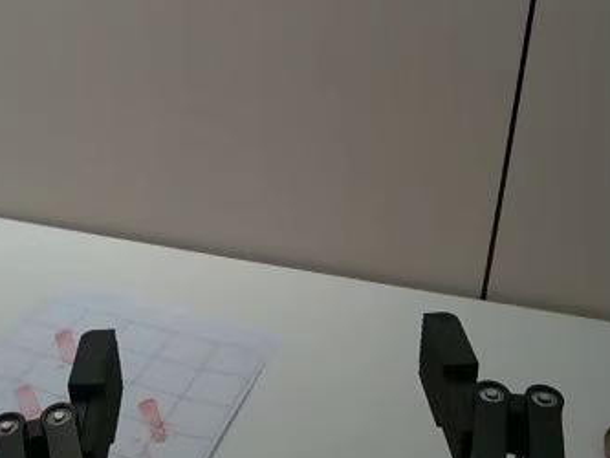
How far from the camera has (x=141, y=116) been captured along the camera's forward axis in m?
0.646

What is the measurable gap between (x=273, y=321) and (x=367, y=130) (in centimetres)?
17.7

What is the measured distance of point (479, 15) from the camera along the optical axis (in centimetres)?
54.7

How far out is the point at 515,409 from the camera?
0.496ft

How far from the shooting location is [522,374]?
1.868 feet

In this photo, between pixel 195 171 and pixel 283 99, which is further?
pixel 195 171

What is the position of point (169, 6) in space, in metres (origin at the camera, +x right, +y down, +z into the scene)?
(-0.115, -0.189, 0.593)

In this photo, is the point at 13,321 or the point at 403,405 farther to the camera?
the point at 13,321

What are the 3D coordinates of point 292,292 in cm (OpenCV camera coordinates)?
(-1.2, 5.4, 64.1)

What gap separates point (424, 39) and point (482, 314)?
0.237 metres

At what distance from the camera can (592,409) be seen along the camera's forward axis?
0.543m

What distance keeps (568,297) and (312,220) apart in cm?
22.8

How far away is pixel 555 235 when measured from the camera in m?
0.616

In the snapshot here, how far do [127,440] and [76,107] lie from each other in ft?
1.056

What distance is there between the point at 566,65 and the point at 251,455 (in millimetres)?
363

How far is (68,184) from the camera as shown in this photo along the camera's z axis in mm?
696

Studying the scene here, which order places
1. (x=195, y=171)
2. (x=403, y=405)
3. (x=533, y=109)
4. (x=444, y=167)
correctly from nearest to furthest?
1. (x=403, y=405)
2. (x=533, y=109)
3. (x=444, y=167)
4. (x=195, y=171)

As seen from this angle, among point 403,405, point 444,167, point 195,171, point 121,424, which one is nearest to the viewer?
point 121,424

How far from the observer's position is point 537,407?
0.150 m

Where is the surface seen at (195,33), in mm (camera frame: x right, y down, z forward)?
(-94, -167, 599)

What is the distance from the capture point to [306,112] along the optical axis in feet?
2.008

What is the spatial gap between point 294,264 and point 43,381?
0.253 metres

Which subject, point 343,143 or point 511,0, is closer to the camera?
point 511,0
